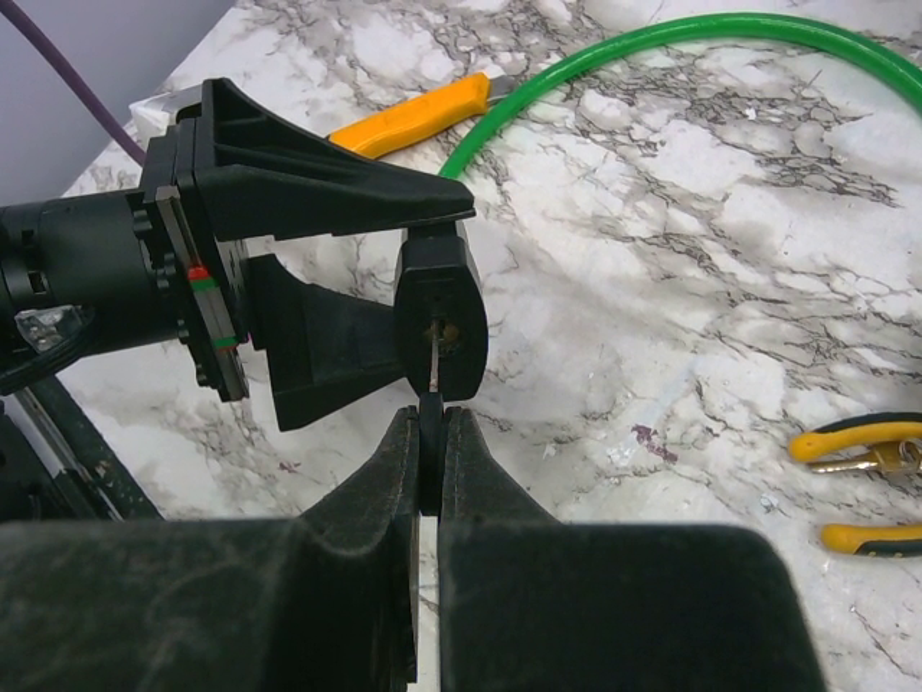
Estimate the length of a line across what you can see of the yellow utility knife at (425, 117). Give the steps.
Physical size ≈ 2.8 cm
Opposite edges: (417, 97), (432, 134)
Size in pixels = √((432 − 417)² + (134 − 97)²) = 40 px
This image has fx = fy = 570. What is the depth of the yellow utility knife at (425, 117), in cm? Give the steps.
Distance from the camera = focal length × physical size / size in pixels = 570 × 2.8 / 40 = 39.9 cm
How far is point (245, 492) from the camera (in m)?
0.333
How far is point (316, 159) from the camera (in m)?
0.199
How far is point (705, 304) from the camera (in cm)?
28.9
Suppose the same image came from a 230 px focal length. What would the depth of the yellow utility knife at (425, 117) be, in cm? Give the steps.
Distance from the camera = focal length × physical size / size in pixels = 230 × 2.8 / 40 = 16.1 cm
